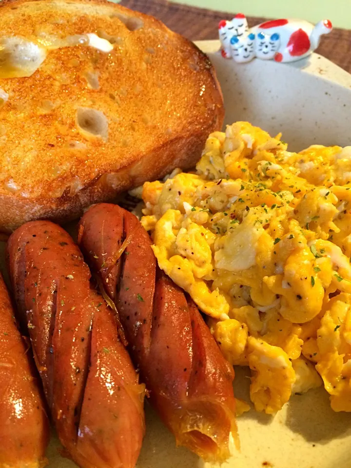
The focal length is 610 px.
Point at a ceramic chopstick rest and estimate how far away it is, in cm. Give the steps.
Position in the image: (270, 39)
Endpoints: (221, 41), (330, 31)
Apparent size = √((330 − 221)² + (41 − 31)²) = 109 px
Real size ≈ 4.7 cm
Depth = focal length × real size ÷ apparent size = 610 × 4.7 ÷ 109 = 26.3 cm
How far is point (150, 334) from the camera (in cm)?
19.3
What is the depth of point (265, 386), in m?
0.194
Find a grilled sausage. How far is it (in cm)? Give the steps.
Position in the image: (162, 334)
Endpoints: (96, 205), (226, 457)
Apparent size = √((226 − 96)² + (457 − 205)²) = 284 px
Real size ≈ 8.9 cm
Depth = focal length × real size ÷ apparent size = 610 × 8.9 ÷ 284 = 19.1 cm
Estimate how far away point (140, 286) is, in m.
0.198
